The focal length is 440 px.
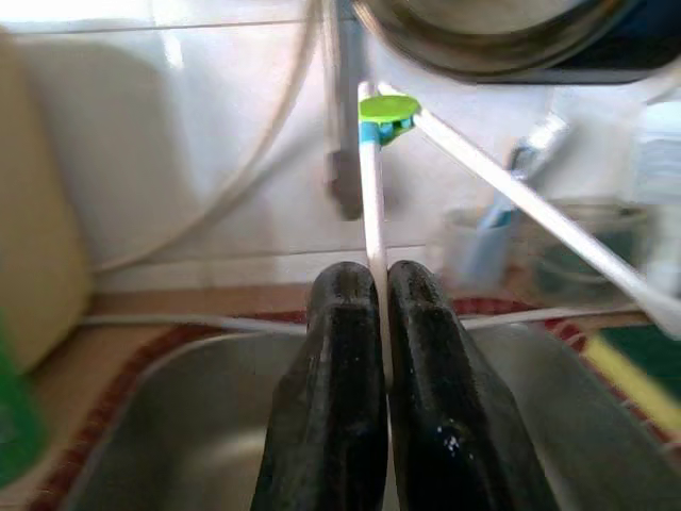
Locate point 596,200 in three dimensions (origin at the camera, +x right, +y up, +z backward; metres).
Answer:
(0.271, 0.054, -0.461)

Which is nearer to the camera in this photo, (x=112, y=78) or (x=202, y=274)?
(x=112, y=78)

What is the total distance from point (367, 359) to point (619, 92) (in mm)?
500

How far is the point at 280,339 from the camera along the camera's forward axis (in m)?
0.429

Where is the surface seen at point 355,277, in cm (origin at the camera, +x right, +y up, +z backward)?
(0.2, -0.5, -8.5)

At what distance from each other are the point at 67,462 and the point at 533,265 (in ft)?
1.345

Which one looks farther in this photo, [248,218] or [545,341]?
[248,218]

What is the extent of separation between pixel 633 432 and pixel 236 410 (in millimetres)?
354

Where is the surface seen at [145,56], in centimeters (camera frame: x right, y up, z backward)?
(-18.7, 18.2, -40.2)

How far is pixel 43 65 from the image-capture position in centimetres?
39.8

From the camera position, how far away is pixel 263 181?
0.452 meters

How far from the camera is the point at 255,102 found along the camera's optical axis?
421 millimetres

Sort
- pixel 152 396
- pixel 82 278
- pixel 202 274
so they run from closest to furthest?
pixel 152 396, pixel 82 278, pixel 202 274

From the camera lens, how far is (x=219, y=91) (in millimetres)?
416

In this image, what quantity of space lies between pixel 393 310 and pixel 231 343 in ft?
1.237

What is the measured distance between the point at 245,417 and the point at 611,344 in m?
0.354

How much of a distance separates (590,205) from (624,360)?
0.626 ft

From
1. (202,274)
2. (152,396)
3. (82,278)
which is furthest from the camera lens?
(202,274)

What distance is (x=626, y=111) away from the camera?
0.445 meters

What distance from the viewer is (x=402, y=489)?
66 millimetres

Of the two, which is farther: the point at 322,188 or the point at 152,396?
the point at 322,188

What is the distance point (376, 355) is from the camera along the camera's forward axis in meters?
0.066

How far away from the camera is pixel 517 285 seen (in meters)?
0.443
